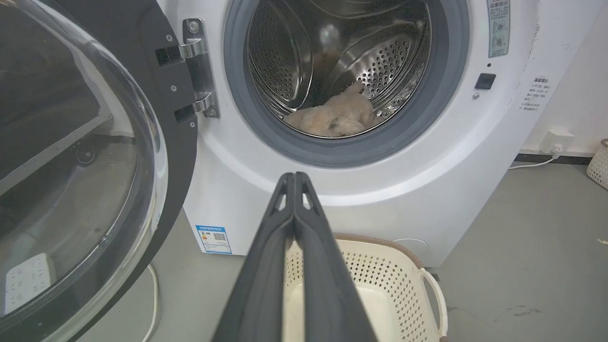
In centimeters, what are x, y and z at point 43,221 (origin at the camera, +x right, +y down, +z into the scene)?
(-27.9, 6.1, 23.6)

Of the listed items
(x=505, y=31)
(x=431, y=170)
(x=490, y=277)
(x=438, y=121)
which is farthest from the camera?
(x=490, y=277)

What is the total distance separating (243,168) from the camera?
1.435 feet

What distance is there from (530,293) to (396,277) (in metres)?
0.378

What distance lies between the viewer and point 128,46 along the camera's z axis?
0.750 ft

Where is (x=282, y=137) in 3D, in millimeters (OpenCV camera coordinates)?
(-34, -49, 409)

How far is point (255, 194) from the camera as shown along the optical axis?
45.7cm

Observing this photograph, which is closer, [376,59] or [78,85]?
[78,85]

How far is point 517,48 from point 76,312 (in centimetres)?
57.1

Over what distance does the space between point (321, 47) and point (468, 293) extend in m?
0.746

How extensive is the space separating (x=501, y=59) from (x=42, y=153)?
547 mm

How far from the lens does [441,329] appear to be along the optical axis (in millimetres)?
354

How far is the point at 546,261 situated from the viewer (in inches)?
24.10

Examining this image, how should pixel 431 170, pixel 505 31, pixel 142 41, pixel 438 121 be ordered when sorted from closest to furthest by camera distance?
pixel 142 41
pixel 505 31
pixel 438 121
pixel 431 170

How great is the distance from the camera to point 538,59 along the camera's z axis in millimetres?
281

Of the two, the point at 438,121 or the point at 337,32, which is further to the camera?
the point at 337,32

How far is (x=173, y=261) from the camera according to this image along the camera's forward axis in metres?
0.606

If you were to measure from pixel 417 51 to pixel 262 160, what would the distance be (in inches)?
21.21

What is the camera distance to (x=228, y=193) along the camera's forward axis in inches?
18.08

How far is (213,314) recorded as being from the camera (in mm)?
509

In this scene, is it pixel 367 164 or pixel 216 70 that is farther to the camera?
pixel 367 164

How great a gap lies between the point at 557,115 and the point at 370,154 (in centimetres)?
102.6

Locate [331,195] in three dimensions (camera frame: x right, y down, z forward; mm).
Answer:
(61, 61, 466)
